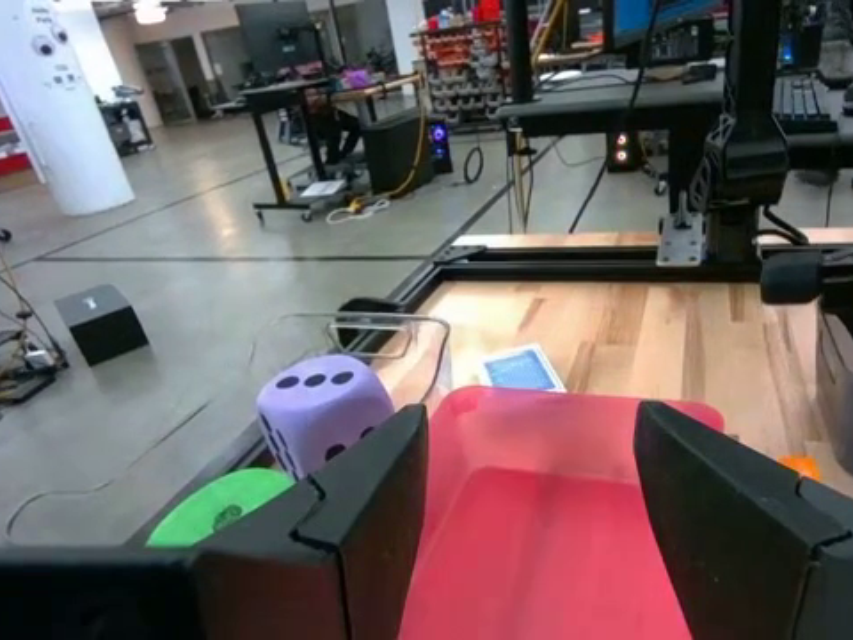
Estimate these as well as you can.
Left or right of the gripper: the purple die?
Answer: left
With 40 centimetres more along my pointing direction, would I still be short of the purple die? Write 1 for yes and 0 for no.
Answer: 0
